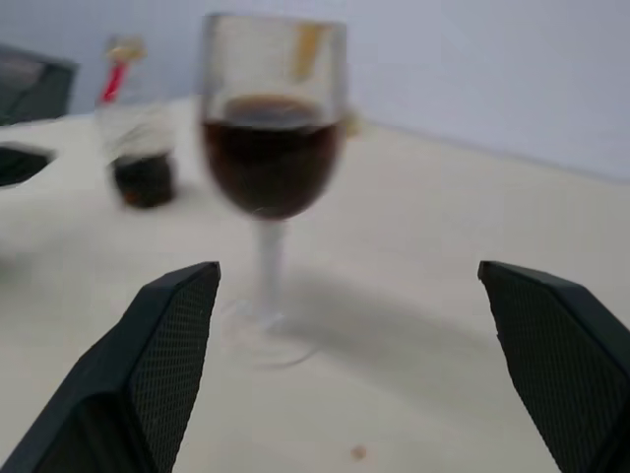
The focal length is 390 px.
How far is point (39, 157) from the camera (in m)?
0.28
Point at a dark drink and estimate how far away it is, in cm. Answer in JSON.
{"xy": [143, 179], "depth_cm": 34.2}
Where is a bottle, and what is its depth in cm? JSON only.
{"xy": [132, 115], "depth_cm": 32.7}
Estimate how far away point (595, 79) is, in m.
0.48
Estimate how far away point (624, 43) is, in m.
0.46
